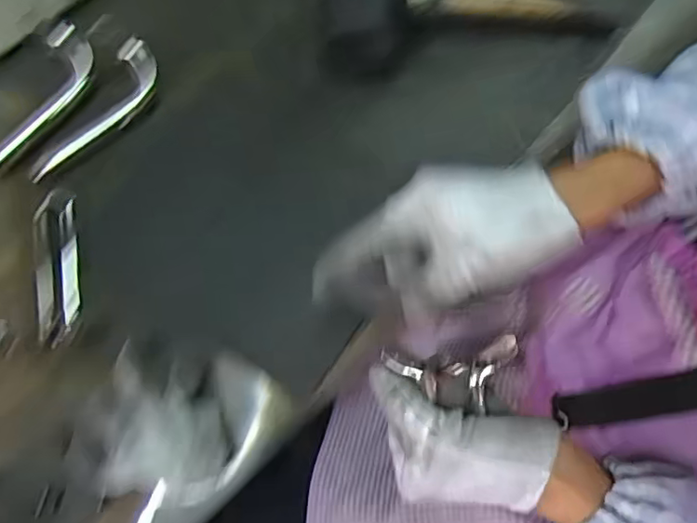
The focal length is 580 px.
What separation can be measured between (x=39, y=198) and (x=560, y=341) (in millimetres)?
389

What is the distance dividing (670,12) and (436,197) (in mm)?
334

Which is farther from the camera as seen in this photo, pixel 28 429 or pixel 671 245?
pixel 28 429

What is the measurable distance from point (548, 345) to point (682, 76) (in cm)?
18.2

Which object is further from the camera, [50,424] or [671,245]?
[50,424]

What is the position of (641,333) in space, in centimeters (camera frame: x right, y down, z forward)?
(18.1, 4.4, 36.0)

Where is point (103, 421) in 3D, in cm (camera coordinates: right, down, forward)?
(-14.6, 9.5, 34.8)

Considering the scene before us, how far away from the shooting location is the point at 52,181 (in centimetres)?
43.8

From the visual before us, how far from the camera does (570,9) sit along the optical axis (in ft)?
1.522

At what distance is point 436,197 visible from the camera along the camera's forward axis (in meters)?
0.302

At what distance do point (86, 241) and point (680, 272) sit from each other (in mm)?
398

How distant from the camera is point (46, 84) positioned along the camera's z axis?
470 millimetres

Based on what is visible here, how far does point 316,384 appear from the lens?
42.0cm

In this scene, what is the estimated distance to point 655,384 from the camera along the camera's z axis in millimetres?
349

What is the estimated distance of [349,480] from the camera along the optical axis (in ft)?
1.693

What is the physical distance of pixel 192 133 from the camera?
453mm

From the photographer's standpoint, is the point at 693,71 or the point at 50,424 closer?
the point at 693,71

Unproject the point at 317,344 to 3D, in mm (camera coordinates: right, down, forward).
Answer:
(-22, 61, 424)

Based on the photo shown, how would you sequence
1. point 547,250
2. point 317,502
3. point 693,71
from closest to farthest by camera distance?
point 547,250 → point 693,71 → point 317,502

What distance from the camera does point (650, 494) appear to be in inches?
11.38

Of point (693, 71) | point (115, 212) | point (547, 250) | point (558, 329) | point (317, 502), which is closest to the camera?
point (547, 250)

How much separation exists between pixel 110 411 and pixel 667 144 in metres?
0.349

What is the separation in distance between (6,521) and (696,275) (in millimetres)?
443
